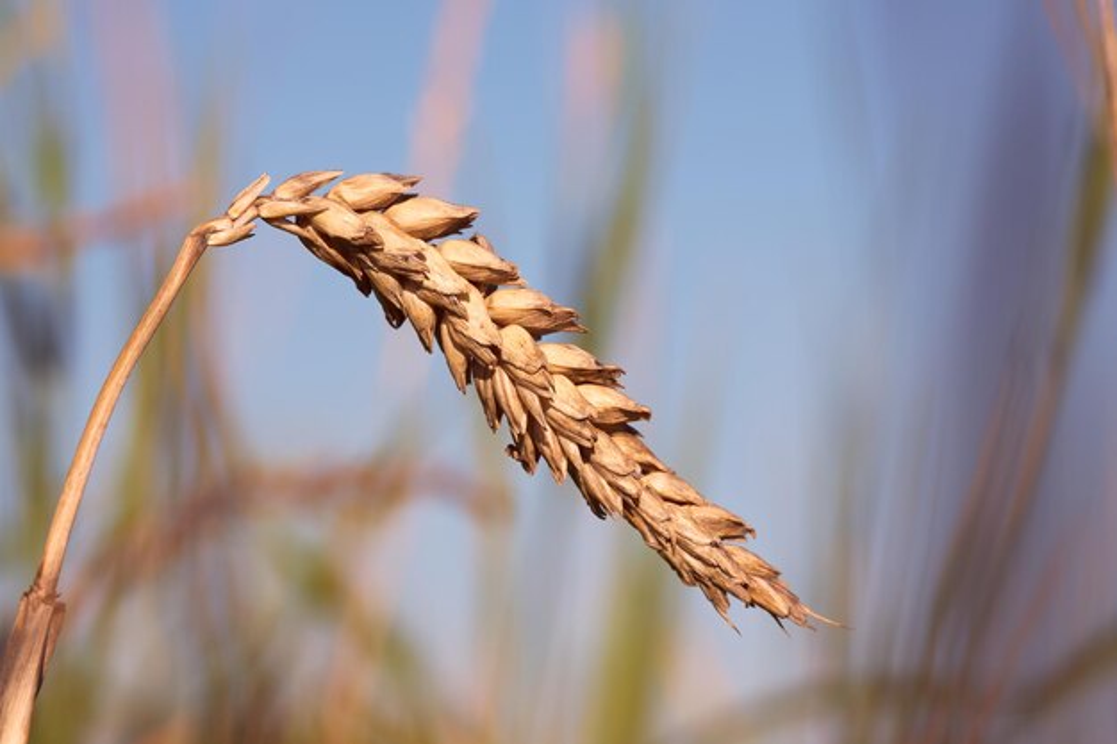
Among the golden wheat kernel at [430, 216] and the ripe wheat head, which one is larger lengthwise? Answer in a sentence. The ripe wheat head comes out bigger.
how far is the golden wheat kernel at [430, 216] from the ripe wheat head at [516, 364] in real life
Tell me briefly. approx 21 millimetres
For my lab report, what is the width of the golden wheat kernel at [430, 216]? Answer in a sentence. My estimate is 5 millimetres.
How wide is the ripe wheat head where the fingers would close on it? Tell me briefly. Approximately 15 millimetres.
